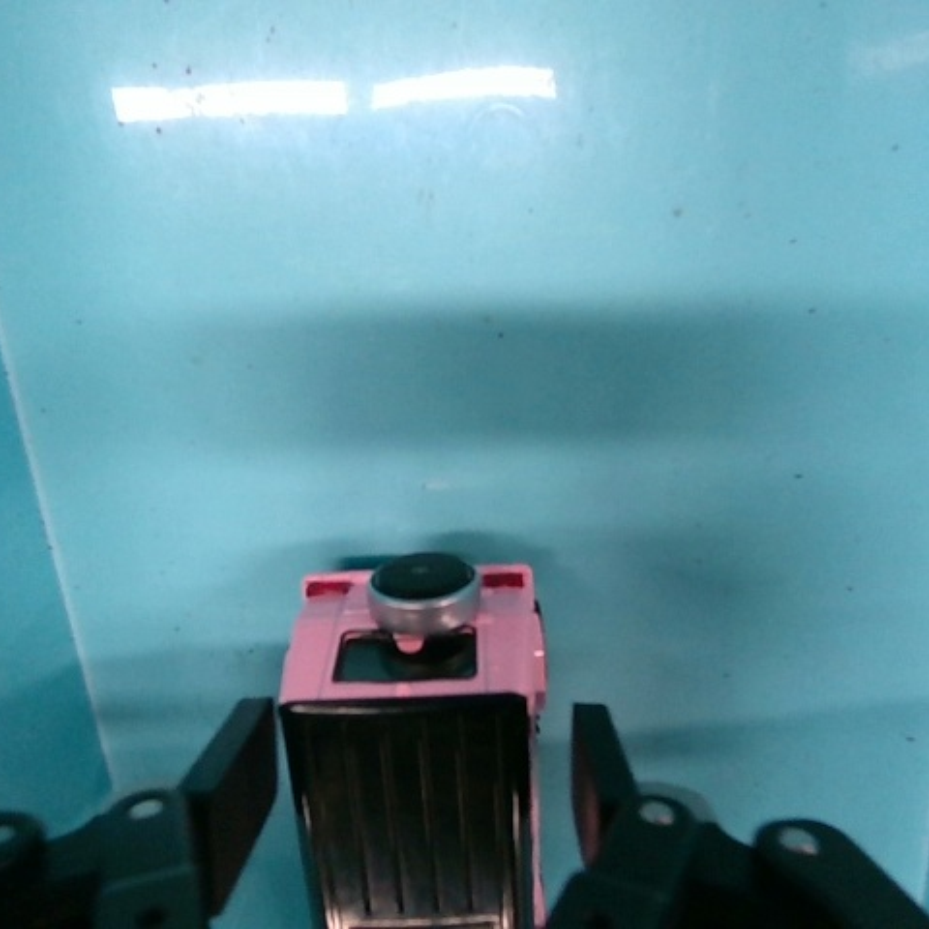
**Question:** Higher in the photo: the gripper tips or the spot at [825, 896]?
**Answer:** the gripper tips

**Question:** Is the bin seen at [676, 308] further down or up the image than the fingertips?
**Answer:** up

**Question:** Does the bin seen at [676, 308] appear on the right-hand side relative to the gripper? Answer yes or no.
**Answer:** yes

